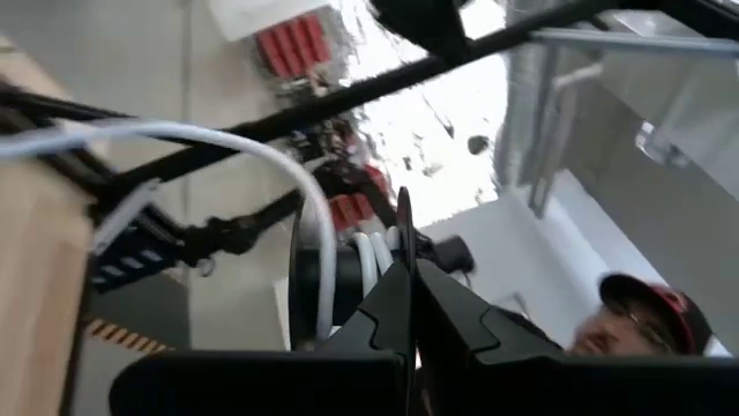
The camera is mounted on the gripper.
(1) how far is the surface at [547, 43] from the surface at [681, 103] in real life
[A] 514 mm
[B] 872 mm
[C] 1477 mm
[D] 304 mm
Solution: C
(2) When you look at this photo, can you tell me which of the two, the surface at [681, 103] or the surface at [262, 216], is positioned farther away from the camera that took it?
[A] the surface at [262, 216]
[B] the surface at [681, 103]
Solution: B
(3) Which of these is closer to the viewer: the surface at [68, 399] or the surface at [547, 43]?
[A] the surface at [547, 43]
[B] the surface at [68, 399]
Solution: B
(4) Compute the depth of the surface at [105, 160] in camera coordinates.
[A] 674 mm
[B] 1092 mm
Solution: A
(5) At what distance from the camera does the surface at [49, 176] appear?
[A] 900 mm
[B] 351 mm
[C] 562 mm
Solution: C
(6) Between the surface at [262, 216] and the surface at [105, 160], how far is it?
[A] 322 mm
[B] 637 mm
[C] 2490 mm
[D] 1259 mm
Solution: A
